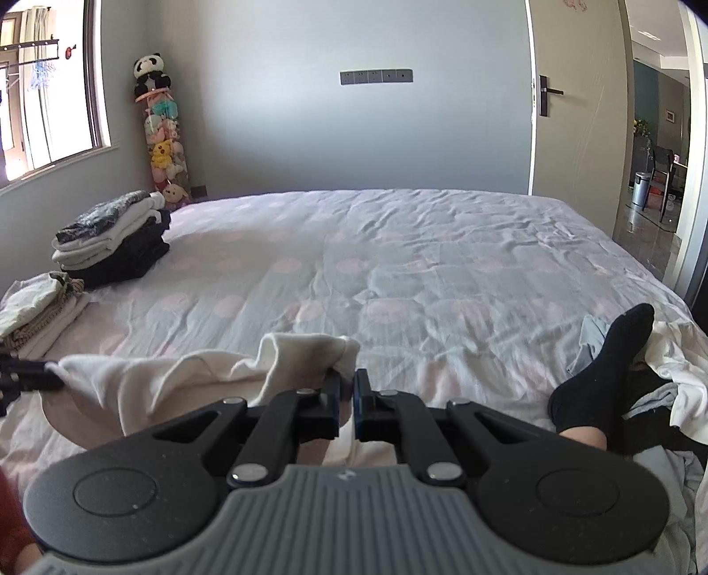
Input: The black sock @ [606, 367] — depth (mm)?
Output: It's roughly 331 mm from the lens.
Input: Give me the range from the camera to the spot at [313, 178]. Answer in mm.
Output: 2078 mm from the camera.
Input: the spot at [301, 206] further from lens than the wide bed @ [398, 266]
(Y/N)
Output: Y.
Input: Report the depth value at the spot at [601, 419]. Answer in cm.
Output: Maybe 28.1 cm.
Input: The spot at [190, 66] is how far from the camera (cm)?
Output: Close to 172.8 cm.
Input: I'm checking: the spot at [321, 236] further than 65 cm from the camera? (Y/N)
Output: Y.
